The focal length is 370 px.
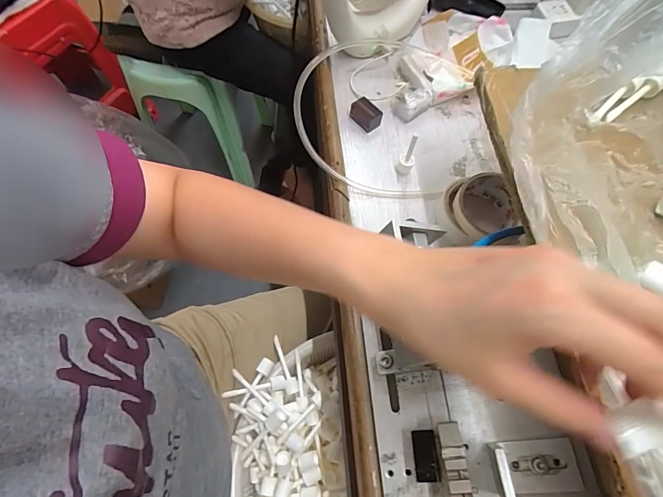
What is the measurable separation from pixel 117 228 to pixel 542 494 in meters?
0.358

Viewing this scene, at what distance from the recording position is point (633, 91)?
33.3 centimetres

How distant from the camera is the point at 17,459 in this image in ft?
0.553

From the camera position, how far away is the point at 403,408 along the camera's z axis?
1.088 ft

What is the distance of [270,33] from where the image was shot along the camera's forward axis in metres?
0.883

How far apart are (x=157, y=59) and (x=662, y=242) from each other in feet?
3.411

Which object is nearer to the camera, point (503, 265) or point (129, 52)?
point (503, 265)

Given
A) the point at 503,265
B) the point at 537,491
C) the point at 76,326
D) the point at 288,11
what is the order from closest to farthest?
the point at 503,265 → the point at 76,326 → the point at 537,491 → the point at 288,11

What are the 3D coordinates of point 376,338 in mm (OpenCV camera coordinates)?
(44, 88, 361)

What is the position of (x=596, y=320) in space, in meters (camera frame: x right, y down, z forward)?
(0.097, 0.026, 0.135)

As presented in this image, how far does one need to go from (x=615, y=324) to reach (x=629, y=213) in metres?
0.198

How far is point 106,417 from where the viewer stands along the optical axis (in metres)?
0.197

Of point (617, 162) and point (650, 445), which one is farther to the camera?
point (617, 162)

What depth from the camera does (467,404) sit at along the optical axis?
0.318 m

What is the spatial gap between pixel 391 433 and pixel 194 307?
341 millimetres

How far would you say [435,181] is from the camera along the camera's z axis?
473 mm

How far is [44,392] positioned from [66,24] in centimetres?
126.8

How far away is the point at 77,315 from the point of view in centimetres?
20.9

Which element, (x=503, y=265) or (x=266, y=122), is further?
(x=266, y=122)

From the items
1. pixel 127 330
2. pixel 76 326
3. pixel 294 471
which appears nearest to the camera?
pixel 76 326

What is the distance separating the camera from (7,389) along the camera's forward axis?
0.161 m

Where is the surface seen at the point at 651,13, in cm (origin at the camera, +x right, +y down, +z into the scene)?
(22.9, -16.8, 26.3)

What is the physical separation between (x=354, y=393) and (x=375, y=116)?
343 millimetres
